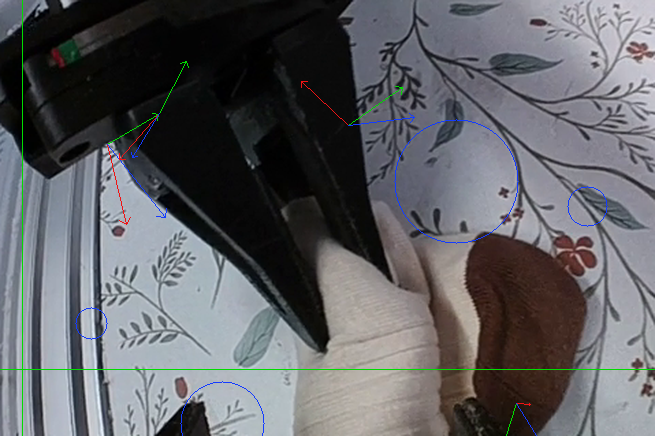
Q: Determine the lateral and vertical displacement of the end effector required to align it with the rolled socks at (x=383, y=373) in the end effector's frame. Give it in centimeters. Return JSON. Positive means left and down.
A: {"left_cm": -1.2, "down_cm": -0.6}
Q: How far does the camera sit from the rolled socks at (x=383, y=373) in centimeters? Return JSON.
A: {"result_cm": 10.0}
